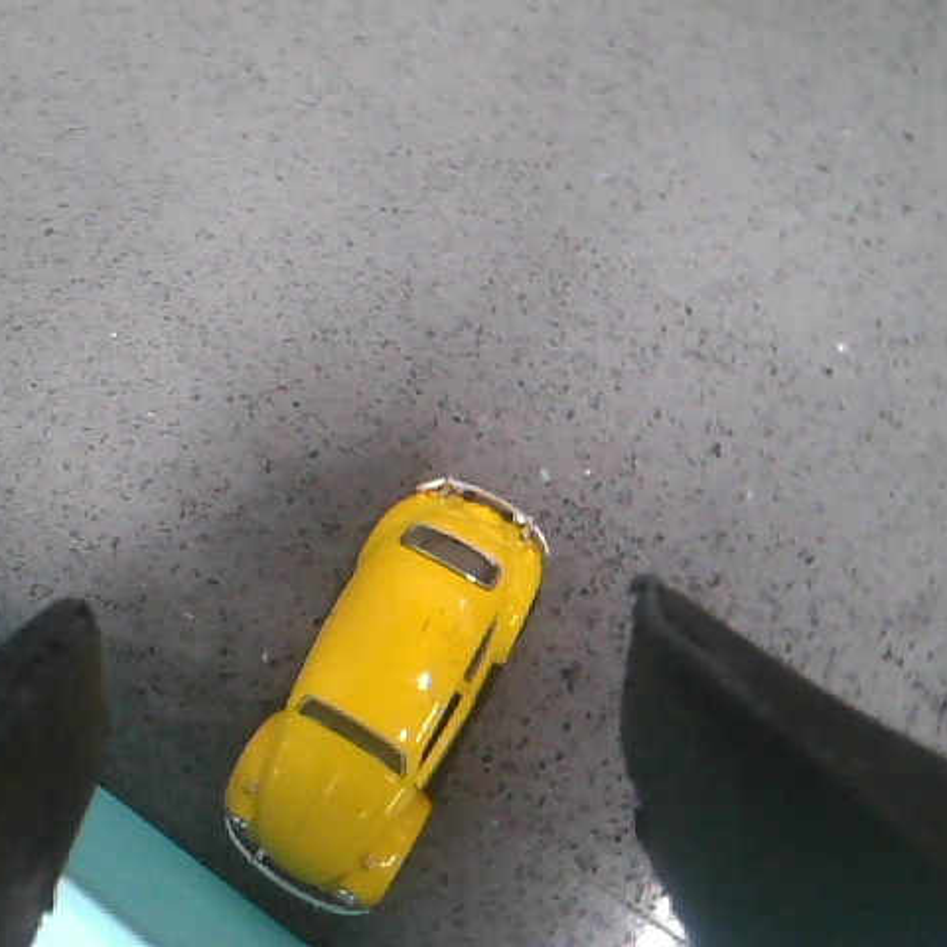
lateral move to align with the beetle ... right 1.1cm
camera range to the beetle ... 22.8cm
